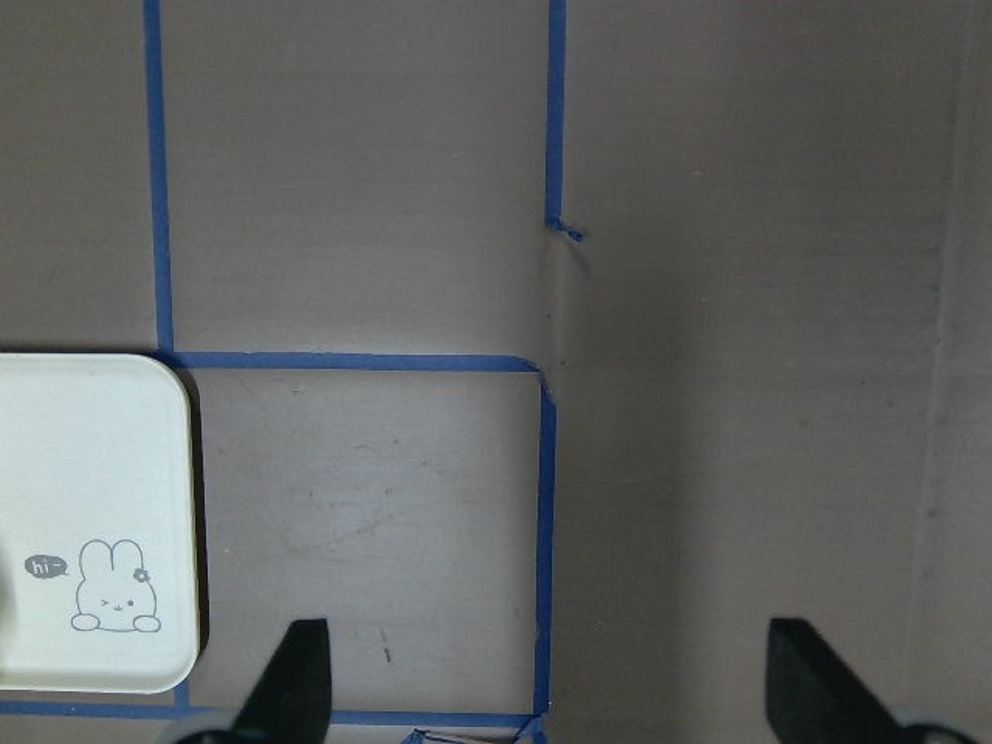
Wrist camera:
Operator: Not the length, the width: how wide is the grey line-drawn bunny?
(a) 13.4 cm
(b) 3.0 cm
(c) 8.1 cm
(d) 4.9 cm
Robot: d
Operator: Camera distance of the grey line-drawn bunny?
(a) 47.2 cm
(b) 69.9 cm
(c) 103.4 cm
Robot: a
